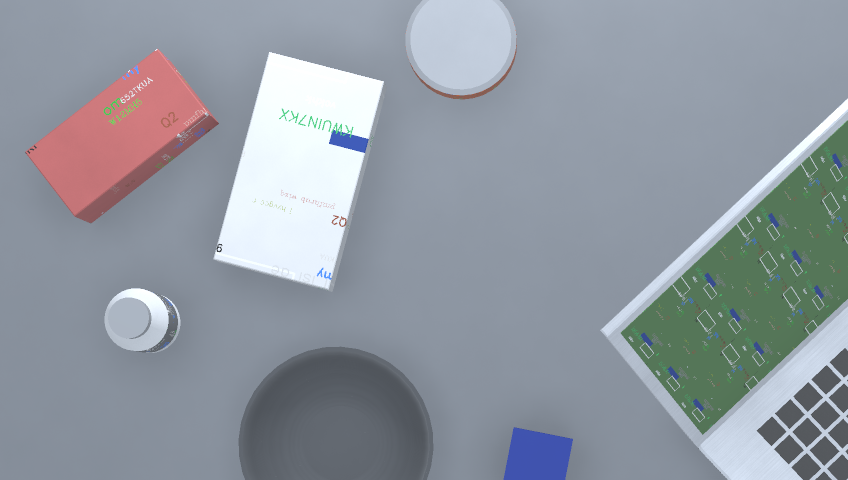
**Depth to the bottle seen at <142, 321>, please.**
Approximately 192 cm

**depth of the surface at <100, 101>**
Approximately 197 cm

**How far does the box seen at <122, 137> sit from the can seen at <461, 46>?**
Approximately 27 cm

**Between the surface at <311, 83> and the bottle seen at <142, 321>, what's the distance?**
Approximately 23 cm

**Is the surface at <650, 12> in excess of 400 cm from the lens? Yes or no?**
No

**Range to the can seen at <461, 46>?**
Approximately 200 cm

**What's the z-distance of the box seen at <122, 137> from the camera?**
Approximately 197 cm

